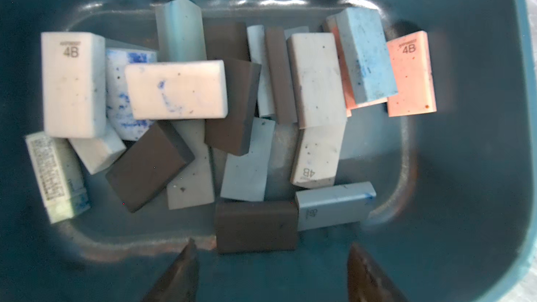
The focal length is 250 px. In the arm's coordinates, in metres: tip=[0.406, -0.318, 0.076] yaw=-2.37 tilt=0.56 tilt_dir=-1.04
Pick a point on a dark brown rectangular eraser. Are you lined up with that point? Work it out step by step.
Dark brown rectangular eraser: pixel (254, 225)
Spot straight below the gripper: (265, 224)
Offset right in the image ≈ -0.005 m
Offset up in the image ≈ -0.001 m
Image right, in the arm's axes = (cos(yaw), sin(yaw)) = (cos(-2.37), sin(-2.37)) = (-0.717, -0.697)
Image up, in the arm's axes = (-sin(yaw), cos(yaw)) = (0.697, -0.717)
Move = offset right × image right + offset up × image up = -0.005 × (-0.717, -0.697) + (-0.001) × (0.697, -0.717) = (0.003, 0.004) m
Target = tip + move = (0.406, -0.318) + (0.003, 0.004) = (0.409, -0.314) m
Length of the move = √(0.003² + 0.004²) = 0.005 m
Lined up (within 0.02 m)? 0.005 < 0.02, so yes
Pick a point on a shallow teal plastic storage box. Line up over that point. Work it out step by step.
Shallow teal plastic storage box: pixel (482, 168)
Spot straight below the gripper: (265, 224)
Offset right in the image ≈ 0.104 m
Offset up in the image ≈ 0.028 m
Image right, in the arm's axes = (cos(yaw), sin(yaw)) = (cos(-2.37), sin(-2.37)) = (-0.717, -0.697)
Image up, in the arm's axes = (-sin(yaw), cos(yaw)) = (0.697, -0.717)
Move = offset right × image right + offset up × image up = 0.104 × (-0.717, -0.697) + 0.028 × (0.697, -0.717) = (-0.055, -0.093) m
Target = tip + move = (0.406, -0.318) + (-0.055, -0.093) = (0.351, -0.411) m
Length of the move = √((-0.055)² + (-0.093)²) = 0.108 m
Lined up already (within 0.02 m)? 0.108 ≥ 0.02, so no
